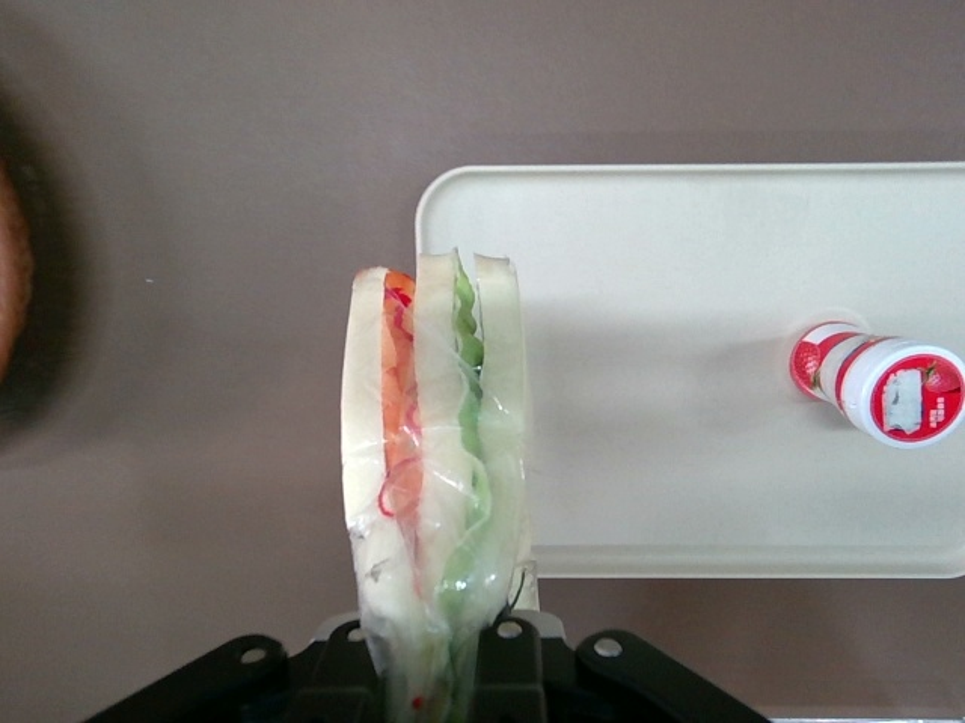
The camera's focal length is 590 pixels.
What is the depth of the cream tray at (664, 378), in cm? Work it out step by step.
Physical size ≈ 26.5 cm
Edges: (689, 166), (689, 577)
Size in the image = 577 - 166 = 411 px
Depth = focal length * physical size / size in the image = 590 * 26.5 / 411 = 38.0 cm
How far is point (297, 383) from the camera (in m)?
0.38
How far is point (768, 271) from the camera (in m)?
0.35
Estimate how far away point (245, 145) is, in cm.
34.2
